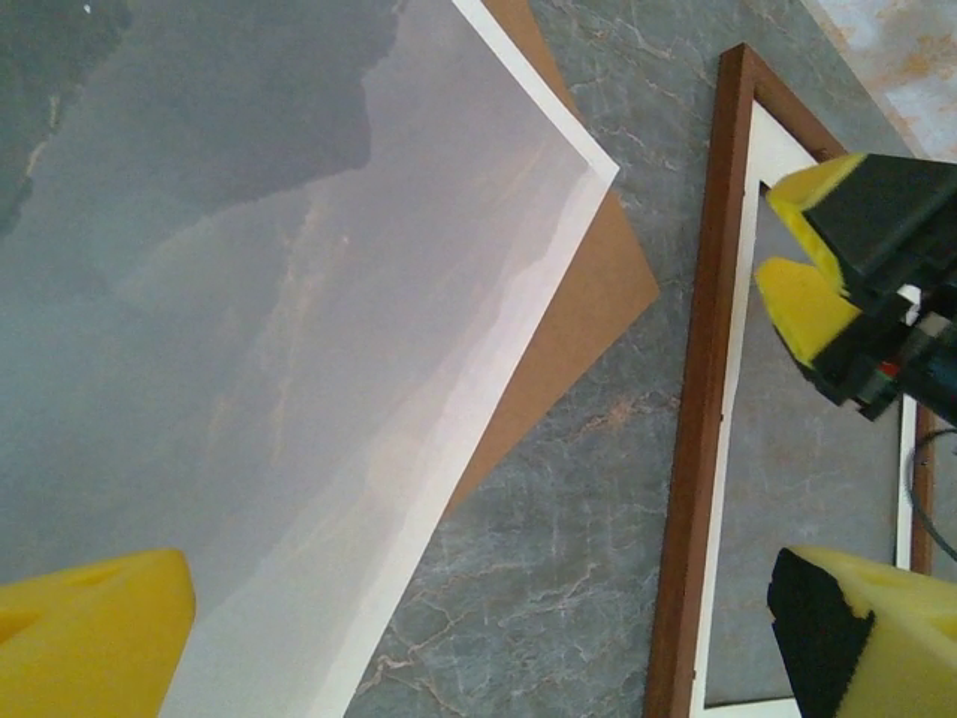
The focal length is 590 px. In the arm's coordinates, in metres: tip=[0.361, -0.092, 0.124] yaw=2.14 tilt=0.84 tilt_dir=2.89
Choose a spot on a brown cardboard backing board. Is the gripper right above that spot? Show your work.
Brown cardboard backing board: pixel (609, 284)
Spot straight below the gripper: (257, 499)
Gap right in the picture ≈ 0.163 m
Gap up in the picture ≈ 0.084 m
Picture right, in the arm's axes = (cos(yaw), sin(yaw)) = (cos(2.14), sin(2.14)) = (-0.539, 0.842)
Picture up, in the arm's axes = (-sin(yaw), cos(yaw)) = (-0.842, -0.539)
Move = gap right · picture right + gap up · picture up = 0.163 · (-0.539, 0.842) + 0.084 · (-0.842, -0.539) = (-0.159, 0.092) m
Goal = tip + move = (0.361, -0.092) + (-0.159, 0.092) = (0.202, 0.000) m
Distance to move = √((-0.159)² + 0.092²) = 0.184 m
Lined up (within 0.02 m)? 0.184 ≥ 0.02, so no
